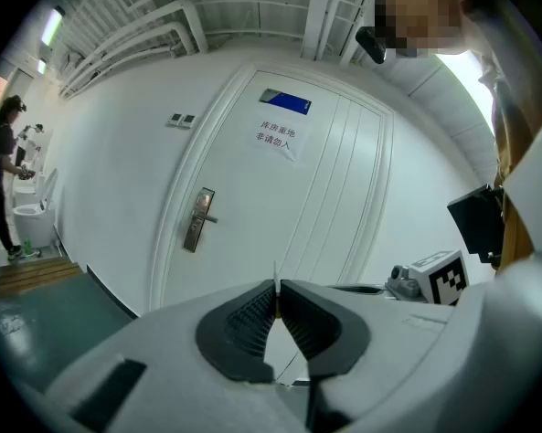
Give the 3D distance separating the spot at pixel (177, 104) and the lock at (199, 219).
79.4 cm
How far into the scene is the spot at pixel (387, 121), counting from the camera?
65.4 cm
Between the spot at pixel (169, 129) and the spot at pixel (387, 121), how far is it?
141.7 cm
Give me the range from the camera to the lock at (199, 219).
65.7 cm
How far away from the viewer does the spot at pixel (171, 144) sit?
65.2 cm
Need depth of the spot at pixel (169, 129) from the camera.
65.2 cm
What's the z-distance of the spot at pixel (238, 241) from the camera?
66.6 cm
